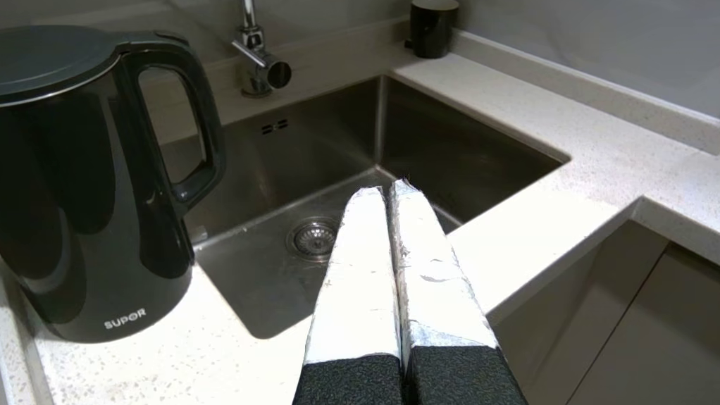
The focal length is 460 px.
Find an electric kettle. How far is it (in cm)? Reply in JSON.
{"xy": [55, 177], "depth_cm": 29.7}
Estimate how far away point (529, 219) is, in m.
0.544
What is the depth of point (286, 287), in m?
0.715
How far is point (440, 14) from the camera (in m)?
0.774
